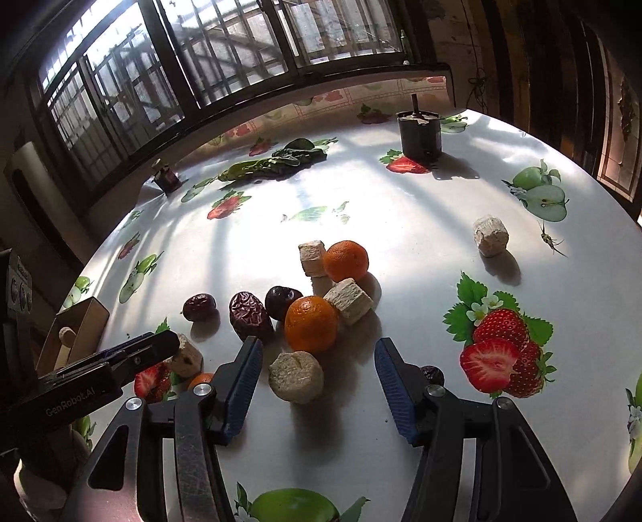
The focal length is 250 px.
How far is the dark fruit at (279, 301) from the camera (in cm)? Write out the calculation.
Physical size ≈ 2.3 cm
Opposite edges: (269, 314), (290, 288)
Apparent size = √((290 − 269)² + (314 − 288)²) = 33 px
Depth = focal length × physical size / apparent size = 250 × 2.3 / 33 = 17.4 cm
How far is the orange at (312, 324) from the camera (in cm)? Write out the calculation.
Physical size ≈ 3.0 cm
Opposite edges: (285, 320), (337, 328)
Apparent size = √((337 − 285)² + (328 − 320)²) = 53 px
Depth = focal length × physical size / apparent size = 250 × 3.0 / 53 = 14.2 cm
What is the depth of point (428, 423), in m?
0.062
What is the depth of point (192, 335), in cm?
18.6
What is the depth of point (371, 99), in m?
0.437
